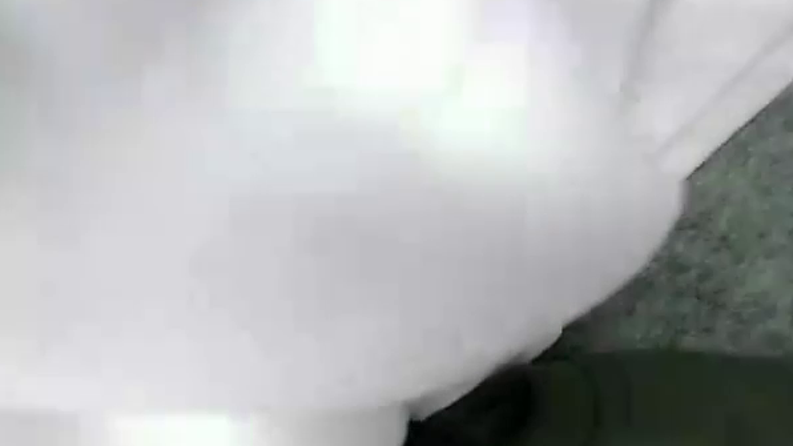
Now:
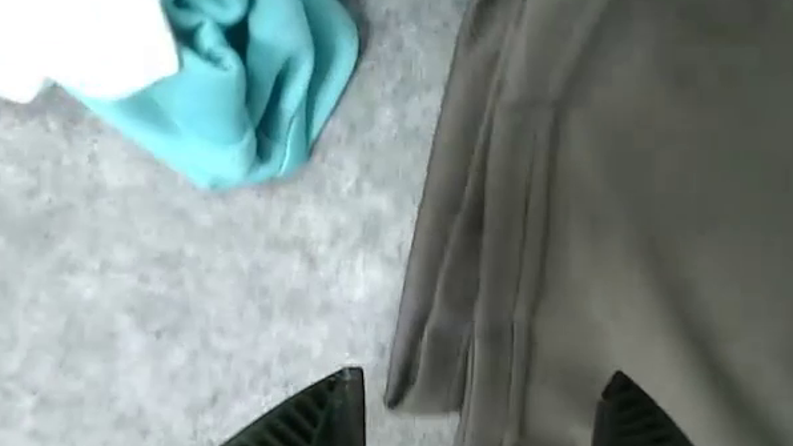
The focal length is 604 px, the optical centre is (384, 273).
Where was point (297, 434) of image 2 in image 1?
on the gripper
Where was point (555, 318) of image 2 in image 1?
out of view
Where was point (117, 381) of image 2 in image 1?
out of view
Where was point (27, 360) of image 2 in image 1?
out of view
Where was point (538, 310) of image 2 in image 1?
out of view
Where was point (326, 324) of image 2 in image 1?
out of view
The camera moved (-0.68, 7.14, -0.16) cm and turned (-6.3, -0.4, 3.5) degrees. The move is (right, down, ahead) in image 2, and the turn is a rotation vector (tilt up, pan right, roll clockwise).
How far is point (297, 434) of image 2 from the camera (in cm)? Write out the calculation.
Same point in image 1: it moves with the camera, so can't triangulate
Depth ≈ 10.5 cm
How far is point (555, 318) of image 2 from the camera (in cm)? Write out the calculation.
Same point in image 1: out of view, so can't triangulate
Depth ≈ 17.3 cm
